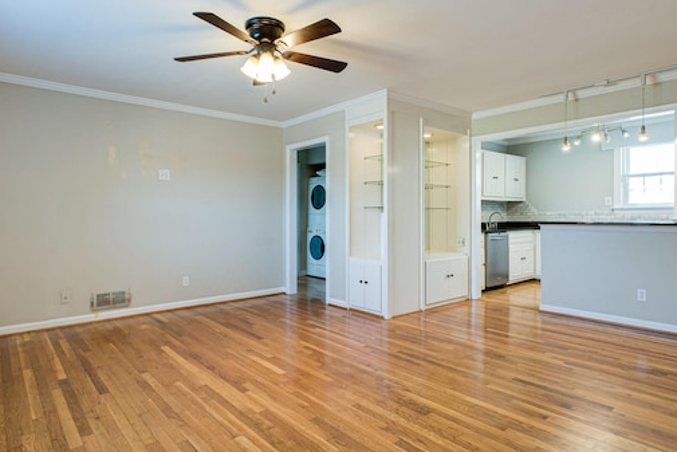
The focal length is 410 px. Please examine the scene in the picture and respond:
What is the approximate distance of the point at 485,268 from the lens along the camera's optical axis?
6.17 meters

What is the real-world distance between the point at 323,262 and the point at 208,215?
266 centimetres

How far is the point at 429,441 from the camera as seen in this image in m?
2.13

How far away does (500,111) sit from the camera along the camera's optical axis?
526 centimetres

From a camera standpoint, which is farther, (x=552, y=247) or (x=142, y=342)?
(x=552, y=247)

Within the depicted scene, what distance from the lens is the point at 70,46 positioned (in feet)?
10.4

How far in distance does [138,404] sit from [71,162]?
2.92 m

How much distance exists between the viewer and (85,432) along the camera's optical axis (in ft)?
7.26

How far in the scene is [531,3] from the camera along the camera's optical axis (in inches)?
101

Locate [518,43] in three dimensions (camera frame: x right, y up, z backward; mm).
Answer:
(1412, 1438, -3188)

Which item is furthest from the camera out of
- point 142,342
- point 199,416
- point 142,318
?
point 142,318

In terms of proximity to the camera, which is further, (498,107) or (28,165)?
(498,107)

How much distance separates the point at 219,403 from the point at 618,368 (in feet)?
9.54

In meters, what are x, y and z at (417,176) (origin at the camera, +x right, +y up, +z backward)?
(0.95, 0.60, -4.90)

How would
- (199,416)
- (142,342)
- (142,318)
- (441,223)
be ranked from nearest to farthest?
(199,416) < (142,342) < (142,318) < (441,223)

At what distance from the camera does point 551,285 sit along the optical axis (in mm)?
4842

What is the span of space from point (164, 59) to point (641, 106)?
4.64 m

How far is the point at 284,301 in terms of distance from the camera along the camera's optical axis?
5507 mm

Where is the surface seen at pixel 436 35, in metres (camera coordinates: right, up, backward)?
(0.74, 1.44, -3.04)

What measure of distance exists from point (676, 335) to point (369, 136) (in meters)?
3.73

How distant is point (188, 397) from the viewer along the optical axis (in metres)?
2.63

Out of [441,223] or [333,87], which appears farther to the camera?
[441,223]

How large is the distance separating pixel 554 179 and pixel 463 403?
5858mm
